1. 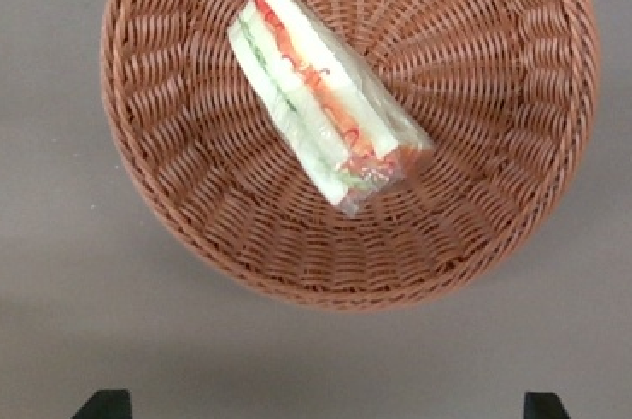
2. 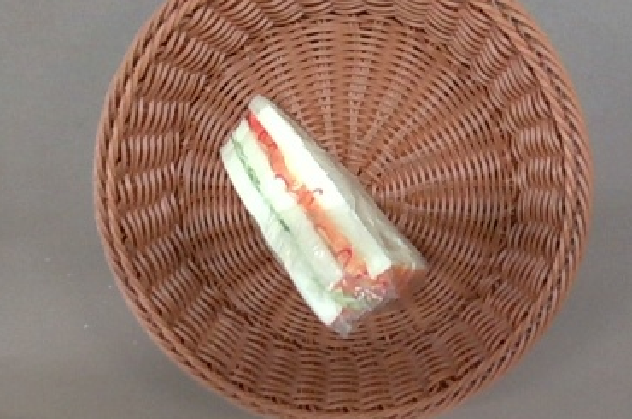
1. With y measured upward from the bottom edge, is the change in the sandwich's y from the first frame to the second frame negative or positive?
negative
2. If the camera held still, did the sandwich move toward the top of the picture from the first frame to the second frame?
no
